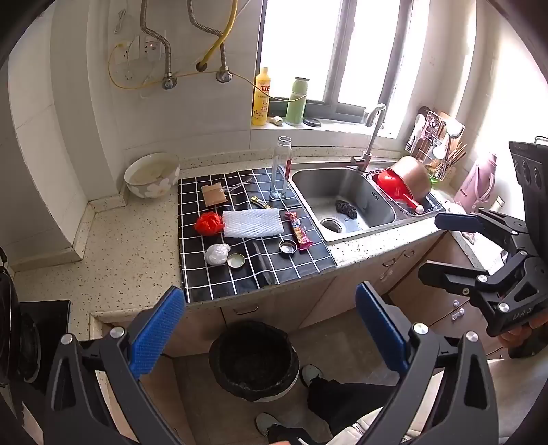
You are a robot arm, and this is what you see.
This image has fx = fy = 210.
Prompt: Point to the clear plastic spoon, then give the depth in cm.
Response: I can't see the clear plastic spoon here.

Prompt: If you measured straight from the spot at (260, 293) to the spot at (388, 286) with a ruler, what would you get?
Response: The distance is about 97.2 cm.

Prompt: Give a pixel on a snack wrapper, and its distance along the optical axis in cm.
Response: (299, 229), 55.5 cm

Prompt: Is a black tiled mat in the frame? Yes or no?
Response: Yes.

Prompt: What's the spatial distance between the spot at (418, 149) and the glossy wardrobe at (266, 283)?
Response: I can't answer that: there isn't a glossy wardrobe in the photo.

Prompt: How far apart are the crumpled white ball at (216, 253) and the spot at (222, 248) in real space, point to point?
Response: Just about 2.3 cm.

